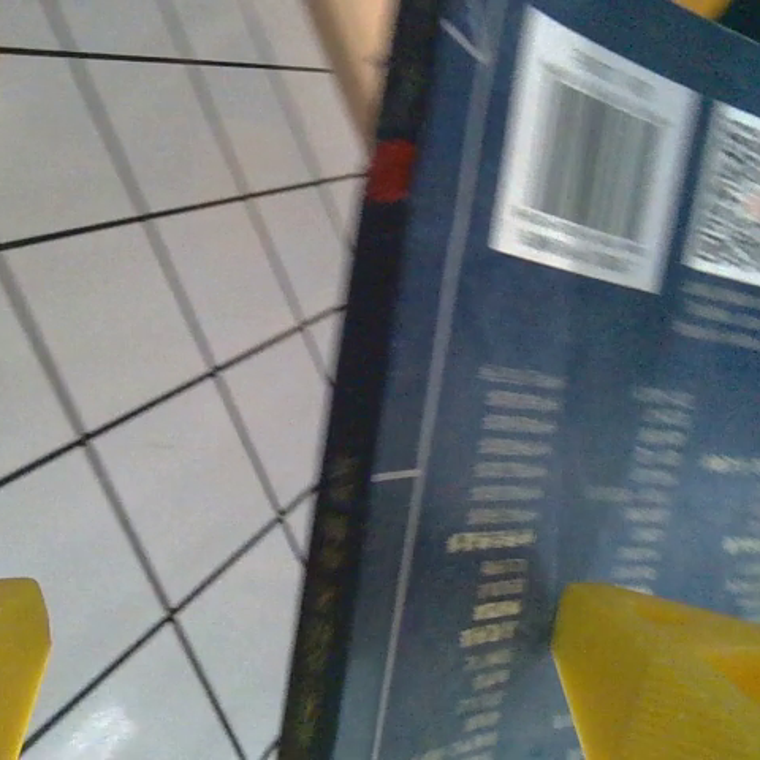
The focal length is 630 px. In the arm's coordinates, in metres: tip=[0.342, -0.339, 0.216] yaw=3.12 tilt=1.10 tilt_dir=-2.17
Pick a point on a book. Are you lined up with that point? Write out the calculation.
Book: pixel (567, 391)
Going straight down, the gripper lands at: (300, 611)
Offset right in the image ≈ 0.015 m
Offset up in the image ≈ 0.029 m
Image right, in the arm's axes = (cos(yaw), sin(yaw)) = (cos(3.12), sin(3.12)) = (-1.000, 0.022)
Image up, in the arm's axes = (-sin(yaw), cos(yaw)) = (-0.022, -1.000)
Move = offset right · image right + offset up · image up = 0.015 · (-1.000, 0.022) + 0.029 · (-0.022, -1.000) = (-0.016, -0.029) m
Goal = tip + move = (0.342, -0.339) + (-0.016, -0.029) = (0.326, -0.368) m
Distance to move = √((-0.016)² + (-0.029)²) = 0.033 m
Lined up (within 0.02 m)? 0.033 ≥ 0.02, so no
